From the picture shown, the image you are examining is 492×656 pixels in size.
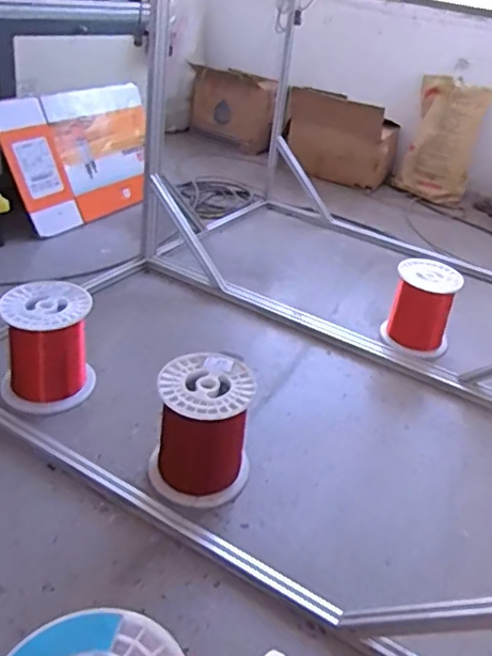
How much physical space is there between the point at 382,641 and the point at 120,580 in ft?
1.508

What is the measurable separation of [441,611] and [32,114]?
2.039m

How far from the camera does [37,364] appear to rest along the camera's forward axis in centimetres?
143.1

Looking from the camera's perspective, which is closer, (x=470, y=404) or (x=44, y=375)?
(x=44, y=375)

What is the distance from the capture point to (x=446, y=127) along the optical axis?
252.2 centimetres

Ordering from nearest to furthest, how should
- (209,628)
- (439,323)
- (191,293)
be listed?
1. (209,628)
2. (439,323)
3. (191,293)

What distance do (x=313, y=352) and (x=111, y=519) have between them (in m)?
0.756

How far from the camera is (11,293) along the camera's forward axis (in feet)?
4.701

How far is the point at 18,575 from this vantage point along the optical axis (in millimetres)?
1116

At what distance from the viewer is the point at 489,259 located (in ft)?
8.502

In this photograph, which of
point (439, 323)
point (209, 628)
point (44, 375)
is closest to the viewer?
point (209, 628)

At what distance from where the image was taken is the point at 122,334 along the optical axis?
5.813 feet

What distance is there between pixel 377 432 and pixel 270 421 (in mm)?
265

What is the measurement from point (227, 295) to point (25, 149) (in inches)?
35.98

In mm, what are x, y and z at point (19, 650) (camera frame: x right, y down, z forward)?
(-195, 277, 575)

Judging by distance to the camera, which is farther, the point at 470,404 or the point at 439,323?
the point at 439,323

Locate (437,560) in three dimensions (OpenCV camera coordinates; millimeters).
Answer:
(373, 447, 1197)

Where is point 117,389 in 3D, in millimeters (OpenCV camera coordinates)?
(-310, 146, 1528)

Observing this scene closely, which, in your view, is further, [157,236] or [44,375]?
[157,236]

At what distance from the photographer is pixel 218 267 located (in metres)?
2.062

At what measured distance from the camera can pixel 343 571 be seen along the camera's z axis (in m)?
1.175

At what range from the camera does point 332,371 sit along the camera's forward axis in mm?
1675

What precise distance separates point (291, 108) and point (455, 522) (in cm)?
211.2
